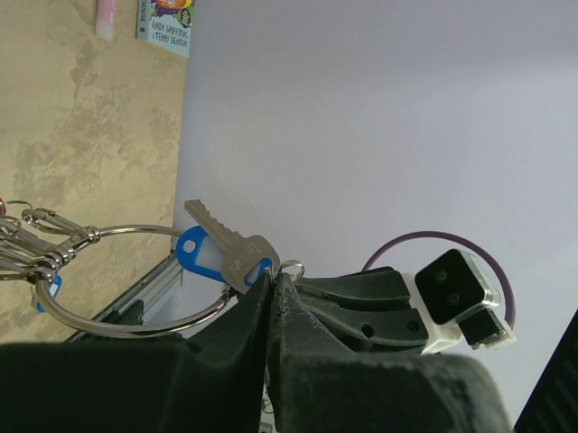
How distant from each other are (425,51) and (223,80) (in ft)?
1.35

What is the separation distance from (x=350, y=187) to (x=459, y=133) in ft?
0.79

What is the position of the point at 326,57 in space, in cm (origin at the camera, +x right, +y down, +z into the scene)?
(6.6, -32.6, 70.1)

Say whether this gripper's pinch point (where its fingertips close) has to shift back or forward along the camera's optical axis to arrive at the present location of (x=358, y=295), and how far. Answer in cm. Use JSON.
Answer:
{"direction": "forward", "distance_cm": 6.3}

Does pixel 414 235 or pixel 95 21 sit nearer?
pixel 95 21

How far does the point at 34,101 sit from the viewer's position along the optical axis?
373 mm

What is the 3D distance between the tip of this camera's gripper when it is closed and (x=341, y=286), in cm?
7.3

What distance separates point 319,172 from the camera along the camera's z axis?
0.77m

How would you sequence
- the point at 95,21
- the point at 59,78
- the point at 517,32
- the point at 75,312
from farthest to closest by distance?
the point at 517,32, the point at 75,312, the point at 95,21, the point at 59,78

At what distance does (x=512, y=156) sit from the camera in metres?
0.70

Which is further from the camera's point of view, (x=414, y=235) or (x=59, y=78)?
(x=414, y=235)

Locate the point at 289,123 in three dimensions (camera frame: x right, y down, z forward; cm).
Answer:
(-0.9, -20.6, 74.8)

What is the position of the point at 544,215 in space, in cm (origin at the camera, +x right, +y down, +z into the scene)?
(52.1, -0.9, 72.2)

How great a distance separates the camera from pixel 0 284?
0.38 m

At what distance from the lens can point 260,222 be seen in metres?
0.82

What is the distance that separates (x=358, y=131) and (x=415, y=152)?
0.411 feet

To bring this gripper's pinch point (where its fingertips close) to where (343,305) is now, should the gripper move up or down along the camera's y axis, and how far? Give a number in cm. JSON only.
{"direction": "down", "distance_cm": 2.5}

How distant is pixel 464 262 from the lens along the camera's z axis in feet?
0.77

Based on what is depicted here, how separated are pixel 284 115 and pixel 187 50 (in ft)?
0.74

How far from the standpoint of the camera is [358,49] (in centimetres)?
68.9

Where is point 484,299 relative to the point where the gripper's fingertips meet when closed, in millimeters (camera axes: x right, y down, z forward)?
(129, 26, 71)

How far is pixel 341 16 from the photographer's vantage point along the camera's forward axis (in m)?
0.68

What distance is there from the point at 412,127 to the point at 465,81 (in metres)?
0.13

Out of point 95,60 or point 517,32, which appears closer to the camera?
point 95,60

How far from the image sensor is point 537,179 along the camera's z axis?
70.4 cm

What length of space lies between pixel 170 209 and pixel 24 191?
38.8cm

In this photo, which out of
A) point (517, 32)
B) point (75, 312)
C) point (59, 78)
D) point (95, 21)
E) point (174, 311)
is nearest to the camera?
point (59, 78)
